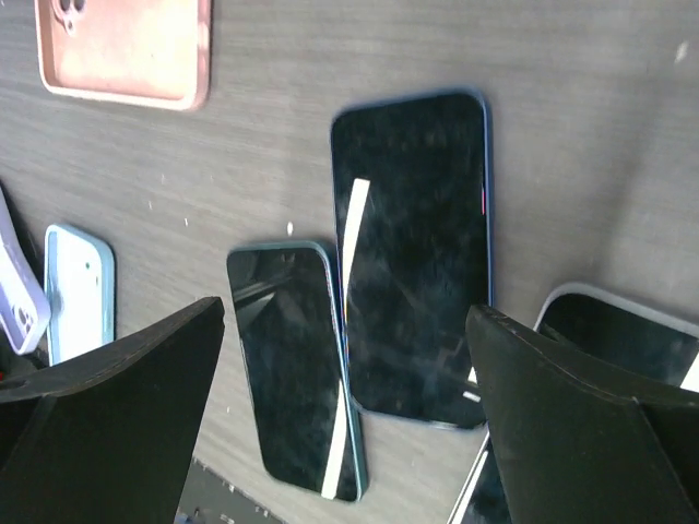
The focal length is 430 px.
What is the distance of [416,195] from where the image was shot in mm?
181

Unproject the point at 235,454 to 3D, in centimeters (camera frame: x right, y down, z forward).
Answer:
(-7.7, 12.9, 28.4)

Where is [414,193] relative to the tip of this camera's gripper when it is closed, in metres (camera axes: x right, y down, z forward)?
(0.030, -0.047, 0.031)

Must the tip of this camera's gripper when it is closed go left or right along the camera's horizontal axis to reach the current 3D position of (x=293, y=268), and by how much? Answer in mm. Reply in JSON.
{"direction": "left", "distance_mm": 27}

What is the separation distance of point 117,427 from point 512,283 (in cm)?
14.7

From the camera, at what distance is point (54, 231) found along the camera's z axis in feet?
1.078

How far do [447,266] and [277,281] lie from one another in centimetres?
9.1

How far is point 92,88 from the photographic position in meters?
0.283

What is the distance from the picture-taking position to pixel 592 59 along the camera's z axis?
0.148 metres

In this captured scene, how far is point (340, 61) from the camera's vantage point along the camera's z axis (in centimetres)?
19.5

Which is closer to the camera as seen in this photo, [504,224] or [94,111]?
[504,224]

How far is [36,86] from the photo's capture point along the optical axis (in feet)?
1.045

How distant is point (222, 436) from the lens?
0.942 ft

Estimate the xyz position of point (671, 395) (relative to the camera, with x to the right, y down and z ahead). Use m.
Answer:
(0.052, 0.022, 0.069)

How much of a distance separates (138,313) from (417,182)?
0.235 meters

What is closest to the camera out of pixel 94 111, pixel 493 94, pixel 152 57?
pixel 493 94

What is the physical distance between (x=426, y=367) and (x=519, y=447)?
0.089m

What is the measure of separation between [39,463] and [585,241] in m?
0.170

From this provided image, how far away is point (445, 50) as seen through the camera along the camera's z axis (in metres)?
0.171

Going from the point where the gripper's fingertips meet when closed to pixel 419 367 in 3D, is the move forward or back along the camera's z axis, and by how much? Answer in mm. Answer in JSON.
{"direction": "forward", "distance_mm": 45}

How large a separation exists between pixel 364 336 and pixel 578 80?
136 mm

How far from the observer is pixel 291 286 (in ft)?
0.724

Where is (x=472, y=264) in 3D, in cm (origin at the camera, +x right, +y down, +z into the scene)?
(4.9, 0.1, 17.4)

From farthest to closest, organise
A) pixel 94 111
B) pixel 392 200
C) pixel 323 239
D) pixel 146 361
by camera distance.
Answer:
1. pixel 94 111
2. pixel 323 239
3. pixel 392 200
4. pixel 146 361

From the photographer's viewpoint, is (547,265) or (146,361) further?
(547,265)

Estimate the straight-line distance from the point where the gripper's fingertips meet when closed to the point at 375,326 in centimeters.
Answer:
5.6

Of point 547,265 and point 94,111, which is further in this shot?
point 94,111
